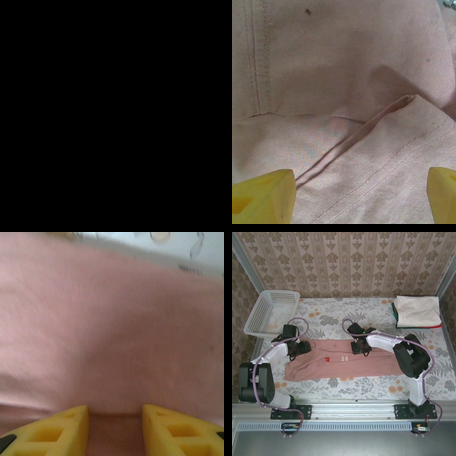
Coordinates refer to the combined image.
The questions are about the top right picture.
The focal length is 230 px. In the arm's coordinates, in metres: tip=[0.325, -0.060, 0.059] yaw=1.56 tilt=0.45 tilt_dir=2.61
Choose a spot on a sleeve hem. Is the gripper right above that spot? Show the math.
Sleeve hem: pixel (262, 60)
Spot straight below the gripper: (345, 151)
Error right in the image ≈ -0.041 m
Error up in the image ≈ 0.051 m
Image right, in the arm's axes = (cos(yaw), sin(yaw)) = (cos(1.56), sin(1.56)) = (0.011, 1.000)
Image up, in the arm's axes = (-sin(yaw), cos(yaw)) = (-1.000, 0.011)
Move = error right * image right + error up * image up = -0.041 * (0.011, 1.000) + 0.051 * (-1.000, 0.011) = (-0.051, -0.040) m
Target = tip + move = (0.325, -0.060) + (-0.051, -0.040) = (0.274, -0.100) m
Distance to move = sqrt((-0.051)^2 + (-0.040)^2) = 0.065 m
Lined up (within 0.02 m)? 0.065 >= 0.02, so no
